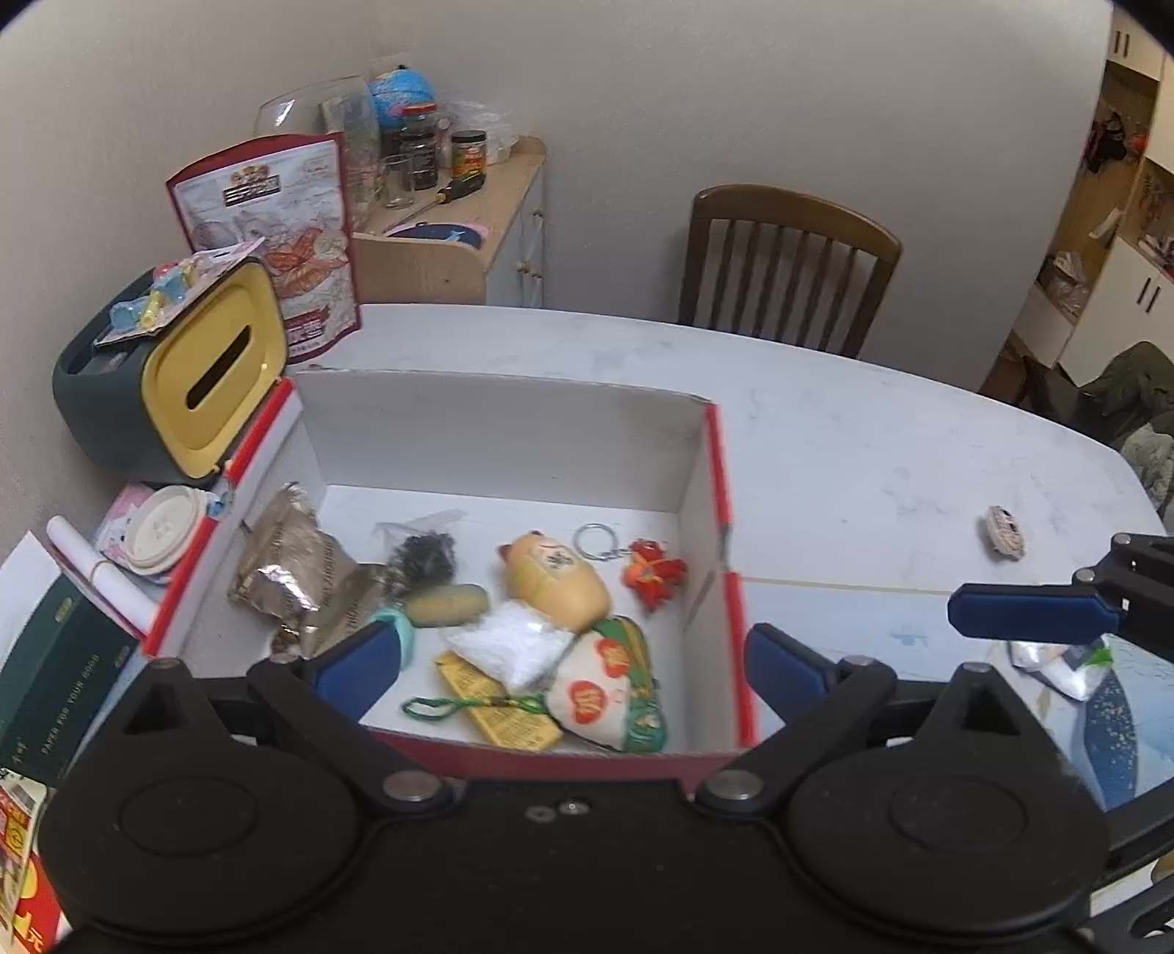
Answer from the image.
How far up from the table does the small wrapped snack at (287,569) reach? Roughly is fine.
Roughly 7 cm.
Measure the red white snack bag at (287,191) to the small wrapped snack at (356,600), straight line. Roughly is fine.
Roughly 37 cm.
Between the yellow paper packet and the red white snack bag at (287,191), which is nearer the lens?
The yellow paper packet.
